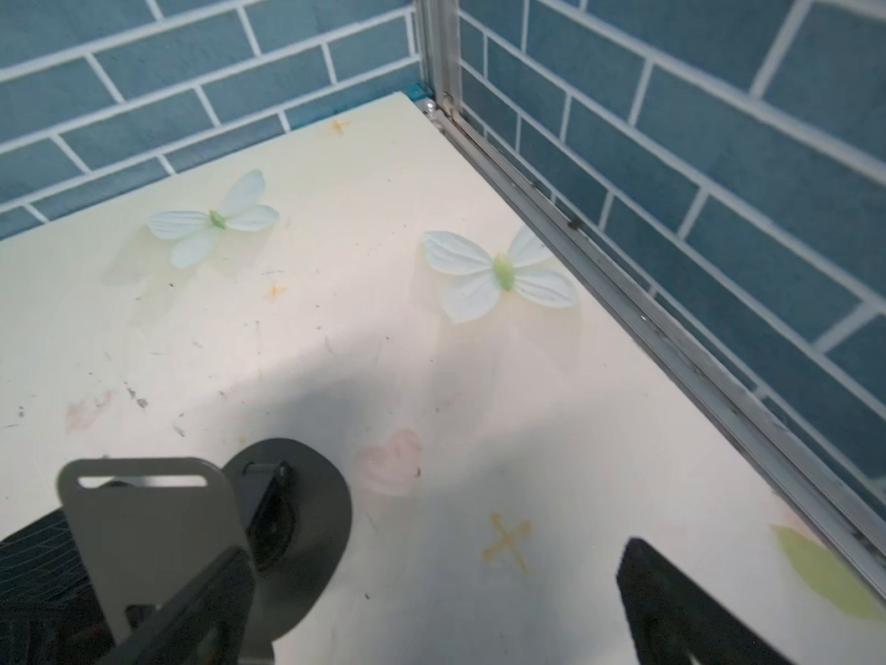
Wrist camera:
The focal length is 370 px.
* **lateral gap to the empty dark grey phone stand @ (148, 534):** left: 3.6 inches
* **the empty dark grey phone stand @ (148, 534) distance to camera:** 4.8 inches
